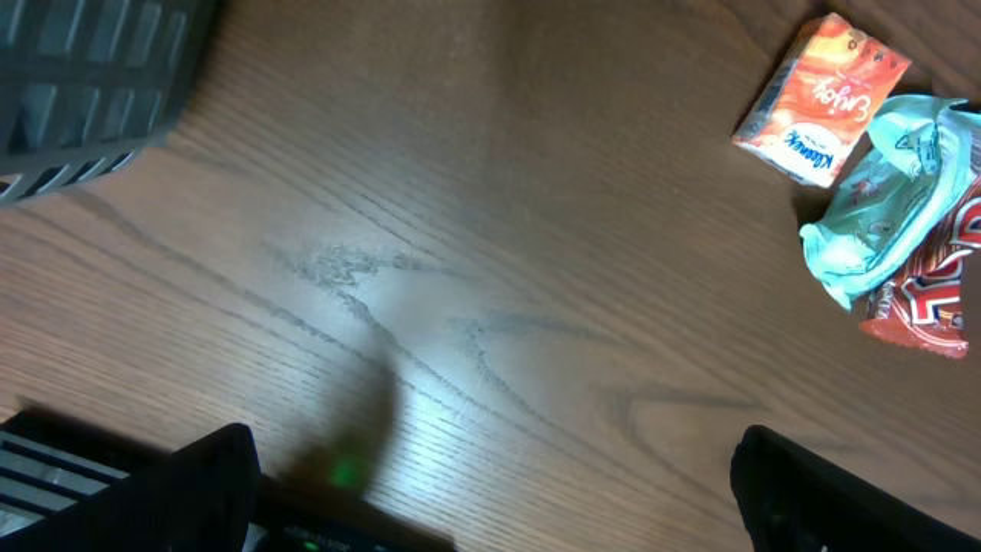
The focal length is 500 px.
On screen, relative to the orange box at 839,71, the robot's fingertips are lower.
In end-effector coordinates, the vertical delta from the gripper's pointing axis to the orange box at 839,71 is 6 cm up.
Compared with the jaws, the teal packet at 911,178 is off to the right.
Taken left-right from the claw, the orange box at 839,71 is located 18 cm right.
